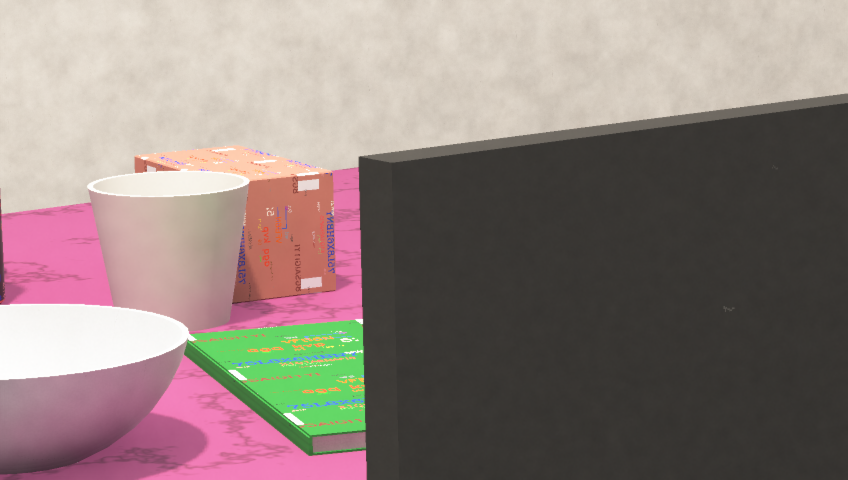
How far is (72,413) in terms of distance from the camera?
1.41 m

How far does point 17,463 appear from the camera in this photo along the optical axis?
4.696ft

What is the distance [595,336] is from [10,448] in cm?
37.8

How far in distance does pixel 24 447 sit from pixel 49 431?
0.049 feet

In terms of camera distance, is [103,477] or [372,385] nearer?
[372,385]

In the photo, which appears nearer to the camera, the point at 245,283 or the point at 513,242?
the point at 513,242

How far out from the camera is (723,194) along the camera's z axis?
3.832ft

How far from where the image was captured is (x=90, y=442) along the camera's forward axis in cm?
143.7

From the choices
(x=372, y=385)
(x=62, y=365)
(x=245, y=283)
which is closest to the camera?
(x=372, y=385)

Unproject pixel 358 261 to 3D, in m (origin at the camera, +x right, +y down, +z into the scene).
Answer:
(-0.041, 0.014, 1.960)

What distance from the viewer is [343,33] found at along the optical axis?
15.833 ft

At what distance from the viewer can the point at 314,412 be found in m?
1.51

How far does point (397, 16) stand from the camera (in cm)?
486.6

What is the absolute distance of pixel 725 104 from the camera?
5.18 metres

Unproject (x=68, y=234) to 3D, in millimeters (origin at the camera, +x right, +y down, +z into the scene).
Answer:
(-237, -4, 2080)

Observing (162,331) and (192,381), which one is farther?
(192,381)

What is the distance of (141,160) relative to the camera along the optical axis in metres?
1.92

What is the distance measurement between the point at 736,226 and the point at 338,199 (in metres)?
1.04

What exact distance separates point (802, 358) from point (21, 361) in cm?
49.0

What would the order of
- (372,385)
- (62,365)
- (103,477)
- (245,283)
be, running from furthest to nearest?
(245,283)
(62,365)
(103,477)
(372,385)

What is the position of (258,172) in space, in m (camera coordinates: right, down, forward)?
(-0.098, -0.040, 1.853)

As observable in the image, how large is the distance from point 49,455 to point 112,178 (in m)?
0.39

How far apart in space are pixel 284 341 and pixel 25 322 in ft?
0.57
